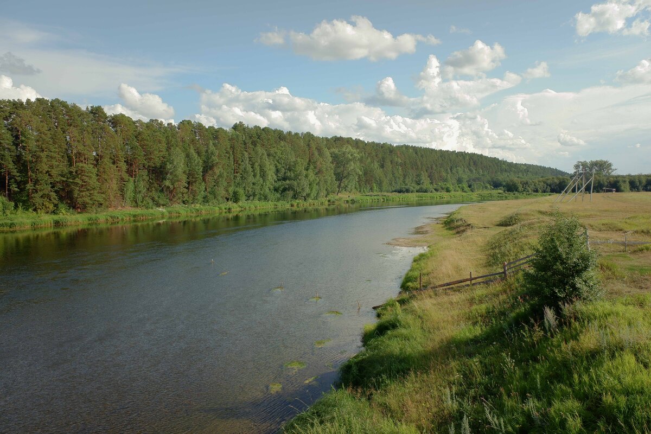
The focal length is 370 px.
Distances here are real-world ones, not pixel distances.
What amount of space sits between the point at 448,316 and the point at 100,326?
58.8 ft

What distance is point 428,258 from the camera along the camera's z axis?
31641 millimetres

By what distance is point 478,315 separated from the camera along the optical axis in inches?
598

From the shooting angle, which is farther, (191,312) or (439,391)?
(191,312)

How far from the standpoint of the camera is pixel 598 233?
29.1m

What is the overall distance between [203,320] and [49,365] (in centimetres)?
702

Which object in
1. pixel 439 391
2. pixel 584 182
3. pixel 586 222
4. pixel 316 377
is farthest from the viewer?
pixel 584 182

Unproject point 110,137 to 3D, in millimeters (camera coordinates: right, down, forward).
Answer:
(-43685, -16141, 75688)

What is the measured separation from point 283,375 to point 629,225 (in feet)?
102

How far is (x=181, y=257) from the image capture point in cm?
3778

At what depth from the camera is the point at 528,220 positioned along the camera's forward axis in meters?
42.5

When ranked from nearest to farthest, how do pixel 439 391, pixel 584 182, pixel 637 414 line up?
pixel 637 414 → pixel 439 391 → pixel 584 182

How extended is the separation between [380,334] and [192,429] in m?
8.66

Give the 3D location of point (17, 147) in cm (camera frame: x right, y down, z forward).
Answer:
(-5225, -1174, 6325)

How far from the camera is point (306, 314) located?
69.6 feet

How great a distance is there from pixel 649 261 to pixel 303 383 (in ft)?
54.5

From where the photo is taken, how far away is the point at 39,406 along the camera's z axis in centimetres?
1293

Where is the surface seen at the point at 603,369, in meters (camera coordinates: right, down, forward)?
(5.97, 3.28, 8.00)

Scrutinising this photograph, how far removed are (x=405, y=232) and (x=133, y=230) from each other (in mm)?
41694

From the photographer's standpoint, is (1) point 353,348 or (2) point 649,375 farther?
(1) point 353,348

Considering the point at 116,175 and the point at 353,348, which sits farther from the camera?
the point at 116,175

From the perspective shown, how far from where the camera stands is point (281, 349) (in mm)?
17031

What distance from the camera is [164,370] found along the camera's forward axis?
15.3 m
